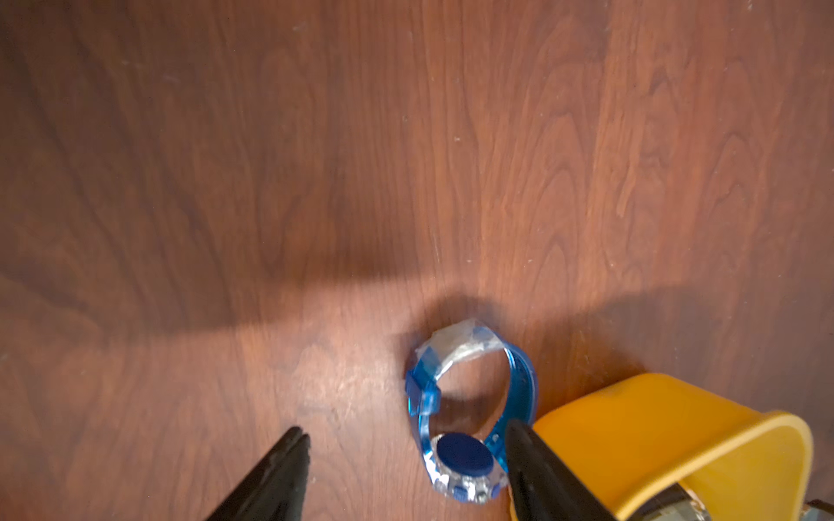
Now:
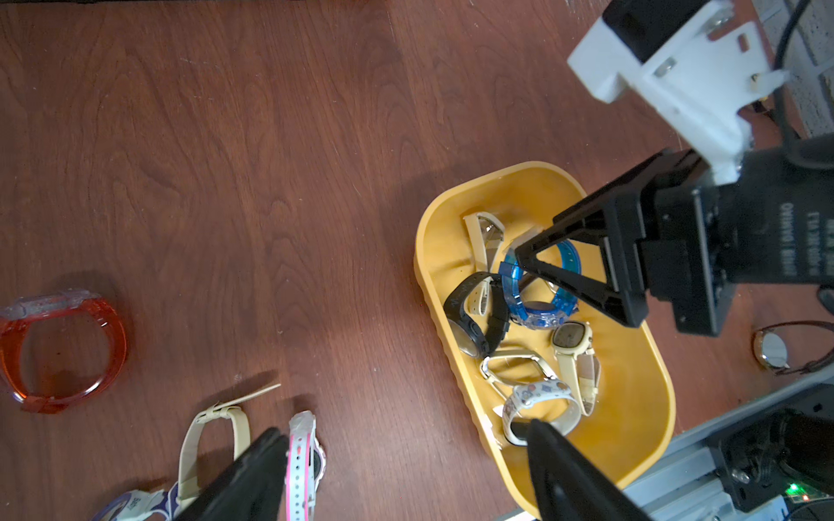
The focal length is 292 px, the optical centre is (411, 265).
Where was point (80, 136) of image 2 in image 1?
out of view
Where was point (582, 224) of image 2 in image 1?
moved
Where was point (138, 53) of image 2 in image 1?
out of view
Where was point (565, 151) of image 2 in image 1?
[746, 283]
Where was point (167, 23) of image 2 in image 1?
out of view
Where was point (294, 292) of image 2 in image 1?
[314, 503]
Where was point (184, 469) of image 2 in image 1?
out of view
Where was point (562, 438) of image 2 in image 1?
on the gripper
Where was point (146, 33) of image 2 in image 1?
out of view
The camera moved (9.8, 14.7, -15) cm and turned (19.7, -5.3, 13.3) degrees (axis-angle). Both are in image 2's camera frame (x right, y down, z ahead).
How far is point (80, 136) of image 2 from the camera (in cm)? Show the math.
Match in image 1: out of view, so can't triangulate
Depth ≈ 24.4 cm
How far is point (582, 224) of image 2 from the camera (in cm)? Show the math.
Match in image 1: it moved, so can't triangulate
Depth ≈ 18.4 cm
